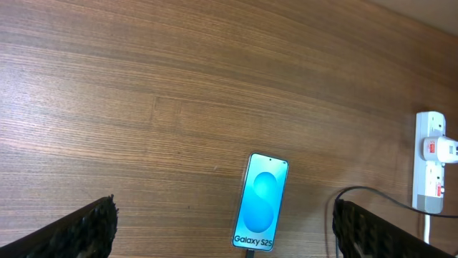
From the wrist camera, does the phone @ (266, 174) show up left or right of the gripper?
=> right
How far is it, along the gripper's heading, from the fingertips to the phone @ (266, 174) in mm?
=> about 232 mm
